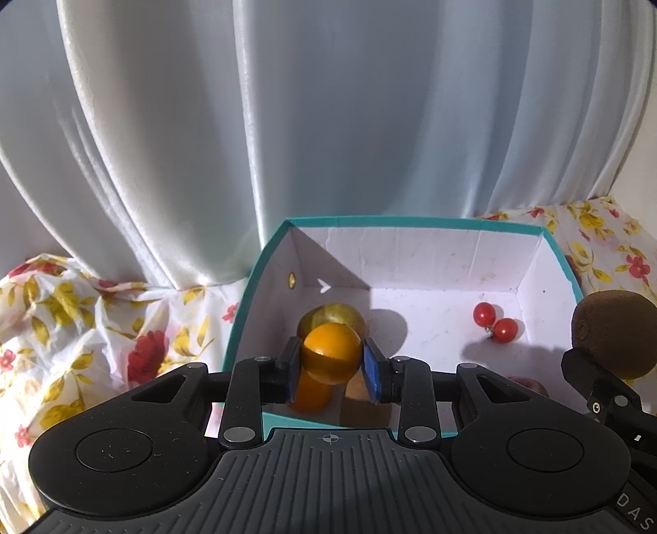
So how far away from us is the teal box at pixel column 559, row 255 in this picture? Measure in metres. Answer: It's 0.242 m away.
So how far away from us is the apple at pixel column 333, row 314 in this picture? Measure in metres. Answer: It's 0.287 m away.
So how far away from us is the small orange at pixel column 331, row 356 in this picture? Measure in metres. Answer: It's 0.127 m away.
